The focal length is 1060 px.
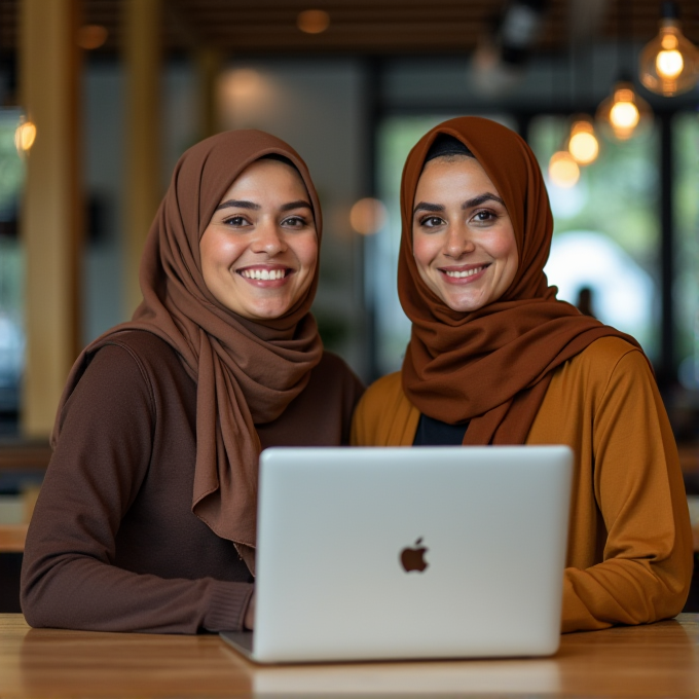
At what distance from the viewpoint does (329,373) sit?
95.0 inches

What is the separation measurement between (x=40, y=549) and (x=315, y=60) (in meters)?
8.47

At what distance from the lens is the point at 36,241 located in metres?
5.01

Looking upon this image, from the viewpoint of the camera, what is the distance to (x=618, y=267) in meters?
9.26

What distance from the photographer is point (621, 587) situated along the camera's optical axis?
174 cm

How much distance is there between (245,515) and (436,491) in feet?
1.84

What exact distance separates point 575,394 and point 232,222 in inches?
29.7

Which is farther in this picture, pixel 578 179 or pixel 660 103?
pixel 660 103

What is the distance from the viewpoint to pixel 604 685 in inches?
55.9

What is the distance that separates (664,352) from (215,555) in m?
7.92

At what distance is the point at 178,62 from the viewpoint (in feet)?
32.2

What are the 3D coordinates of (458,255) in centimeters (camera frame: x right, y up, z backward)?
(22, 19, -215)

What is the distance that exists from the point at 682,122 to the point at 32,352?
6.44 m

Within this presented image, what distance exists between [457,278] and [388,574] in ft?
2.89

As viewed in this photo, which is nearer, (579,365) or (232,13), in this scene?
(579,365)

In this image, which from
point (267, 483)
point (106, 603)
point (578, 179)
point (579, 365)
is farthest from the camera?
point (578, 179)

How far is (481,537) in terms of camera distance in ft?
4.78

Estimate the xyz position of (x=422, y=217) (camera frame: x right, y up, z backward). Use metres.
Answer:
(0.15, 0.28, -2.23)

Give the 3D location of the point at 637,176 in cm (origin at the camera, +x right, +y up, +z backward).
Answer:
(252, 151, -929)

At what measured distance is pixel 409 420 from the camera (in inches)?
88.5

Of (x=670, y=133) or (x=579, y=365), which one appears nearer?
(x=579, y=365)

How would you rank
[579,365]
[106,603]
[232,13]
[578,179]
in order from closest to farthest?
1. [106,603]
2. [579,365]
3. [578,179]
4. [232,13]

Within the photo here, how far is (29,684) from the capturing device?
1422 mm
